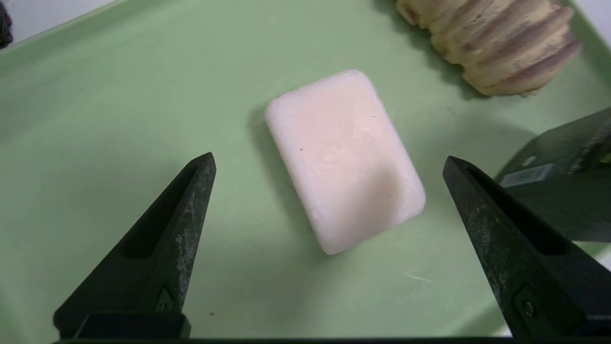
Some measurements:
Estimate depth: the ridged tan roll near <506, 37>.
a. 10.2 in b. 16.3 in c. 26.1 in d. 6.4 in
d

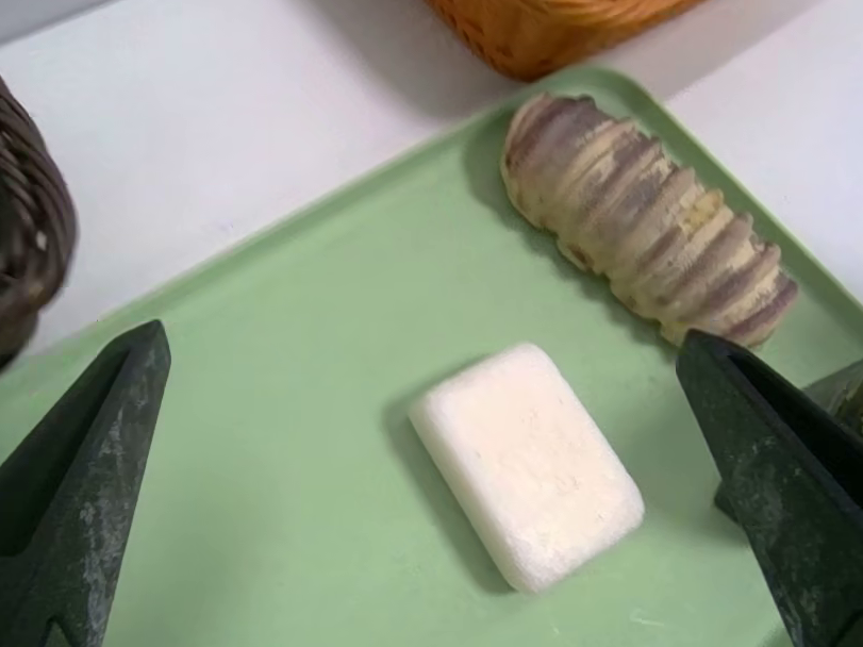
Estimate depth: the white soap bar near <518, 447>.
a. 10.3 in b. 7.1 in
a

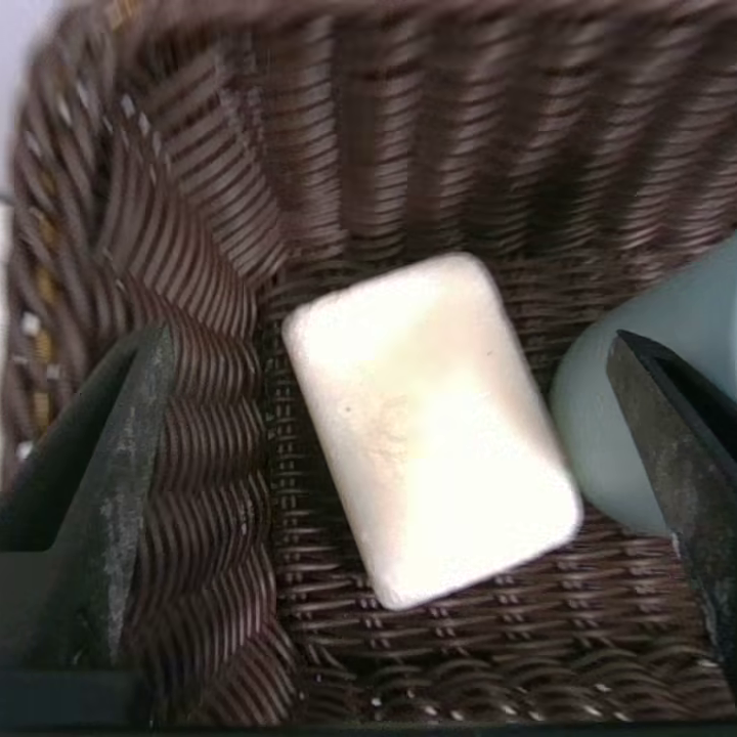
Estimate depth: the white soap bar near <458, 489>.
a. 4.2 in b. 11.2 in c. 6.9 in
c

